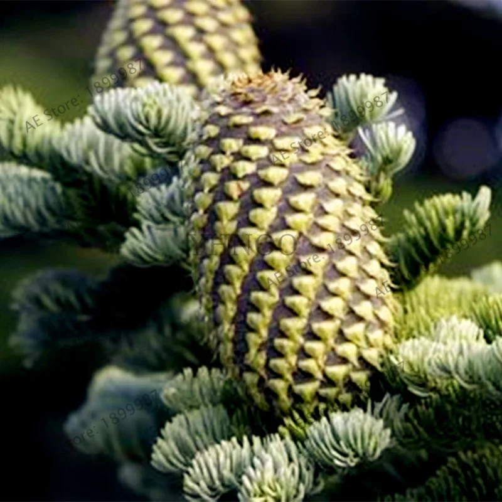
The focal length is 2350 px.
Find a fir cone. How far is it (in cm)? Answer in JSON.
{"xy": [287, 247], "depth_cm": 90.7}
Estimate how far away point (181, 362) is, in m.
1.091
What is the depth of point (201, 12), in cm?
108.5
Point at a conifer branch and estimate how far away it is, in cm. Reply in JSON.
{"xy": [149, 118], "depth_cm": 95.2}
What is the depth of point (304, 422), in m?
0.910
